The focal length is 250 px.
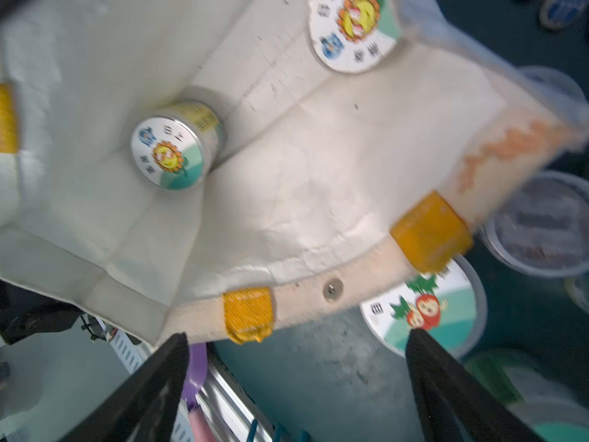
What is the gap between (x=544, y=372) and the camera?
0.709 feet

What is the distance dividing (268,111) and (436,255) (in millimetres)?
215

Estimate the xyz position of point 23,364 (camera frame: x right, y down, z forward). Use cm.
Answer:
(-56.9, 28.0, 50.8)

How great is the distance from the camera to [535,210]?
7.19 inches

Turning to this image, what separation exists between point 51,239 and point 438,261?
0.850 feet

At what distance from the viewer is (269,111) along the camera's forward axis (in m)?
0.274

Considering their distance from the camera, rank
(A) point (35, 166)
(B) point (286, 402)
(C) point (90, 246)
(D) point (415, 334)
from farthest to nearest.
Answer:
(B) point (286, 402)
(C) point (90, 246)
(A) point (35, 166)
(D) point (415, 334)

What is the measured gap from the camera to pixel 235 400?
334 mm

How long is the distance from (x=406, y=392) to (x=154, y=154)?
34.4 centimetres

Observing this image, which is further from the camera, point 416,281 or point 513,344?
point 513,344

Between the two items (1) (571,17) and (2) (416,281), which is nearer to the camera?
(2) (416,281)

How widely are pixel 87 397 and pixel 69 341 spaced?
101 millimetres

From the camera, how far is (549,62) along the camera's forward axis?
0.226 m

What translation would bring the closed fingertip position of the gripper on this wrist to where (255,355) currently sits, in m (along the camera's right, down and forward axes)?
(-0.053, 0.115, 0.230)

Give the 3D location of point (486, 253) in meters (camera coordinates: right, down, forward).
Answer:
(0.182, 0.028, 0.243)

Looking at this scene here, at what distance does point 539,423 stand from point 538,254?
0.099 metres

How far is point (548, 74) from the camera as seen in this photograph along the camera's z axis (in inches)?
6.86

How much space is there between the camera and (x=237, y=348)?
335mm

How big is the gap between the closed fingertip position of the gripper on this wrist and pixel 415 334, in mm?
44

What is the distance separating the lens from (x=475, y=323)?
17.5cm

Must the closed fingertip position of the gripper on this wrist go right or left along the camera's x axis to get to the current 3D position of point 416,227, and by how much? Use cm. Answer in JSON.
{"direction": "right", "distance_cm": 7.3}

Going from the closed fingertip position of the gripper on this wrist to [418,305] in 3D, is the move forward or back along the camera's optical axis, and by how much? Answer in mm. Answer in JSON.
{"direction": "forward", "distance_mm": 89}

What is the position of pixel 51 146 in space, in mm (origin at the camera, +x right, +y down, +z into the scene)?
(-159, -45, 154)

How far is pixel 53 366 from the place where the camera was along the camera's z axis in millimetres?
472

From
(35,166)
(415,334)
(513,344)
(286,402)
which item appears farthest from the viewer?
(286,402)

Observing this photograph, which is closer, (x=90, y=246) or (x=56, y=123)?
(x=56, y=123)

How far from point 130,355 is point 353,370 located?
1.159 ft
